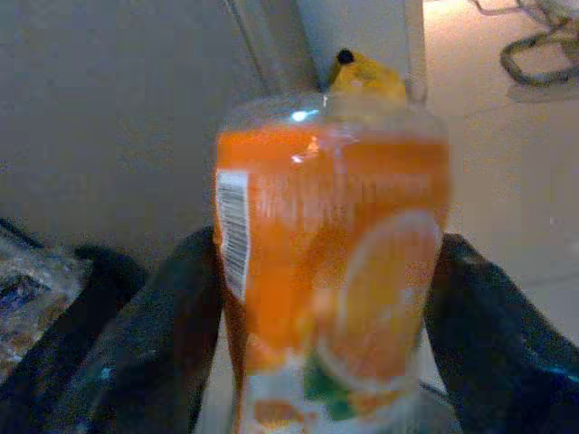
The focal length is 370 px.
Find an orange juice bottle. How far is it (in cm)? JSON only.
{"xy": [332, 189], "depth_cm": 6.4}
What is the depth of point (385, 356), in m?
0.08
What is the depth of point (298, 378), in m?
0.07
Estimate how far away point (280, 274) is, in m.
0.07
